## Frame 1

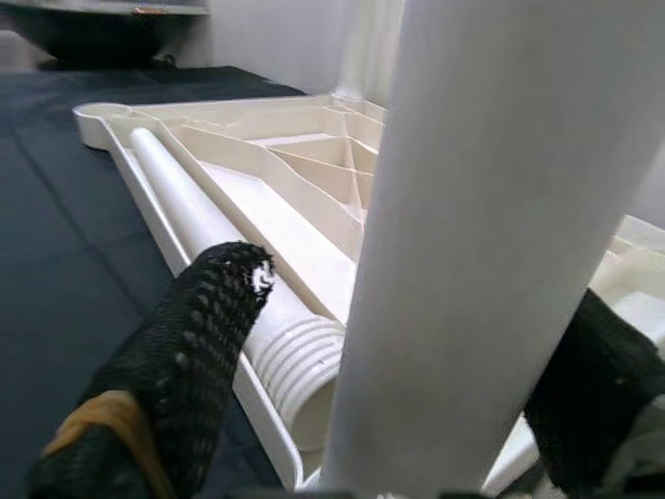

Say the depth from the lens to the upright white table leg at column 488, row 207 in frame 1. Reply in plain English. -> In camera coordinates, the upright white table leg at column 488, row 207 in frame 1 has a depth of 5.5 centimetres.
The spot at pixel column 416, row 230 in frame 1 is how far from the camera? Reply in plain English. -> Measured from the camera, the spot at pixel column 416, row 230 in frame 1 is 6.1 centimetres away.
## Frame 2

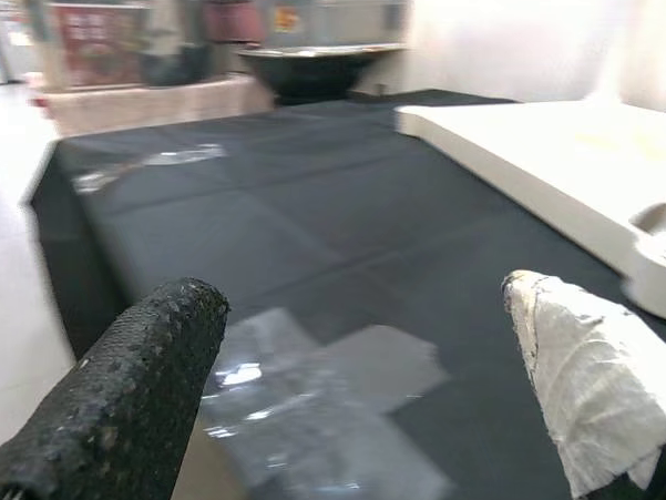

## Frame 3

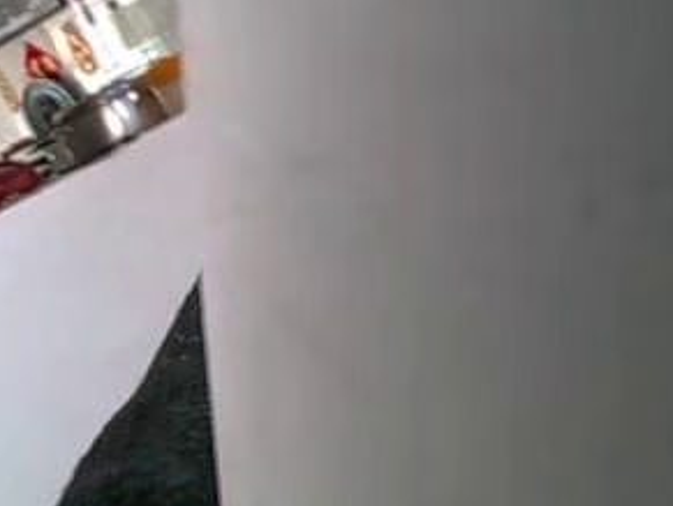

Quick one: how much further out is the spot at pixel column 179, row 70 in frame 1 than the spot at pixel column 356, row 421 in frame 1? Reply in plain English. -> The spot at pixel column 179, row 70 in frame 1 is more remote from the camera than the spot at pixel column 356, row 421 in frame 1 by 70.7 centimetres.
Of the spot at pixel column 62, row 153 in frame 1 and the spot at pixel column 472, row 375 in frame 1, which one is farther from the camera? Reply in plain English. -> Ranking the spot at pixel column 472, row 375 in frame 1 and the spot at pixel column 62, row 153 in frame 1 by depth, the farther comes out as the spot at pixel column 62, row 153 in frame 1.
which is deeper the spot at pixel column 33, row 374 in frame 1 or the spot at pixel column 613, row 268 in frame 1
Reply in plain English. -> Between the spot at pixel column 33, row 374 in frame 1 and the spot at pixel column 613, row 268 in frame 1, the object deeper in the scene is the spot at pixel column 613, row 268 in frame 1.
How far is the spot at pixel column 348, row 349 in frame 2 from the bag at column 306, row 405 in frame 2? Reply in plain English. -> The segment joining the spot at pixel column 348, row 349 in frame 2 and the bag at column 306, row 405 in frame 2 has a length of 4.6 centimetres.
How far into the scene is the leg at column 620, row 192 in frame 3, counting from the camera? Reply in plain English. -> The range from the camera to the leg at column 620, row 192 in frame 3 is 5.1 centimetres.
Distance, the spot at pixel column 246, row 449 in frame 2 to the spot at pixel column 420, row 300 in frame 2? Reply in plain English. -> Measured point to point, the spot at pixel column 246, row 449 in frame 2 and the spot at pixel column 420, row 300 in frame 2 are 14.8 centimetres apart.
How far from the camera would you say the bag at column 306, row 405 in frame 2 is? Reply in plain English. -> Relative to the camera, the bag at column 306, row 405 in frame 2 sits at a depth of 22.2 centimetres.
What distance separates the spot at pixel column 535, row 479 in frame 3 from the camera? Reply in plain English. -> The spot at pixel column 535, row 479 in frame 3 appears at a camera distance of 5.8 centimetres.
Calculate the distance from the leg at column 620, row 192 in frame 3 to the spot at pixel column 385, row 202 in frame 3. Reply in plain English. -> The straight-line distance between the leg at column 620, row 192 in frame 3 and the spot at pixel column 385, row 202 in frame 3 is 1.3 centimetres.
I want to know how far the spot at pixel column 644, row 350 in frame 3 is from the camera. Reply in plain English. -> The depth of the spot at pixel column 644, row 350 in frame 3 is 5.3 centimetres.
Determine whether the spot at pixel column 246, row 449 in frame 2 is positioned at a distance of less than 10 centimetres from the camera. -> Nope
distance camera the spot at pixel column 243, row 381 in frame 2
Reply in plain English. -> The estimated depth of the spot at pixel column 243, row 381 in frame 2 from the camera is 23.7 centimetres.
